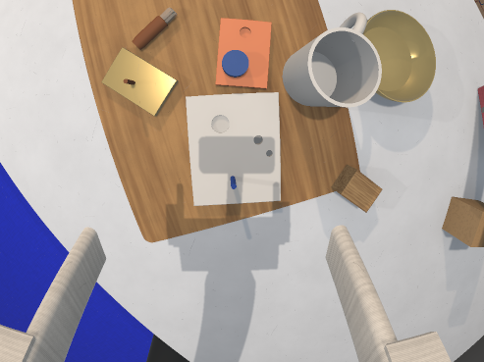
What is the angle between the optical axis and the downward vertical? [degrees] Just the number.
15
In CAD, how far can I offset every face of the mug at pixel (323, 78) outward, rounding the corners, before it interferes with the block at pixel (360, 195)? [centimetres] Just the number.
7.7
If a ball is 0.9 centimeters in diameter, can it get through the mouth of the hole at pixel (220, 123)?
Yes
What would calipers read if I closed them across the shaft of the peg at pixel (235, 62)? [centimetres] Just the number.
2.7
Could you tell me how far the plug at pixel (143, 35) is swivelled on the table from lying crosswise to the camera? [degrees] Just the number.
42
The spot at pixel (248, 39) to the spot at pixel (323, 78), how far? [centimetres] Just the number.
9.2
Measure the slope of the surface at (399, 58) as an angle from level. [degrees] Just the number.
0
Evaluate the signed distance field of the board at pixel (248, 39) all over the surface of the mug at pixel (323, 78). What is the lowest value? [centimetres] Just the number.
1.7
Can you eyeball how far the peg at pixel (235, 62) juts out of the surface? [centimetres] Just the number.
1.3
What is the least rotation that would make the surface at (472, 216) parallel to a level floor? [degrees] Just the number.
90
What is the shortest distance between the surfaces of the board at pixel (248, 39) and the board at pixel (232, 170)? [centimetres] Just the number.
0.4
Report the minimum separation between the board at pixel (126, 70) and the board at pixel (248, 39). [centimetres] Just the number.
4.0
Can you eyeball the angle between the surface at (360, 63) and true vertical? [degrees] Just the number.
0
